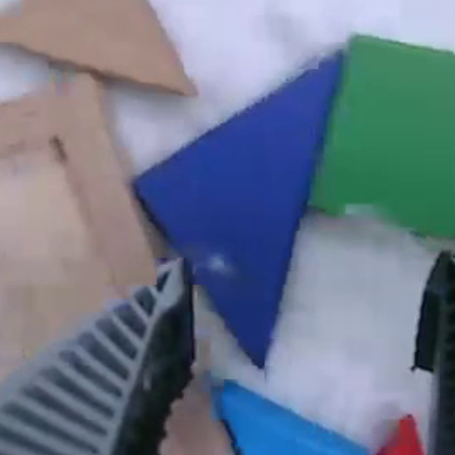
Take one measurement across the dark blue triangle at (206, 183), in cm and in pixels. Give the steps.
True size ≈ 3.6 cm
Opposite edges: (149, 168), (305, 210)
Size in the image = √((305 − 149)² + (210 − 168)²) = 162 px
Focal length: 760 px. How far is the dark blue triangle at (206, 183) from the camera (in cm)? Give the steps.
Distance = focal length × true size ÷ size in the image = 760 × 3.6 ÷ 162 = 16.9 cm
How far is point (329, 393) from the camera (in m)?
0.17
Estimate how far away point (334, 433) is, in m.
0.17
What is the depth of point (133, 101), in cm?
17.2
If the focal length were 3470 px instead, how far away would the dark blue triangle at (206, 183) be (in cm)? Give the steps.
Distance = focal length × true size ÷ size in the image = 3470 × 3.6 ÷ 162 = 77.1 cm
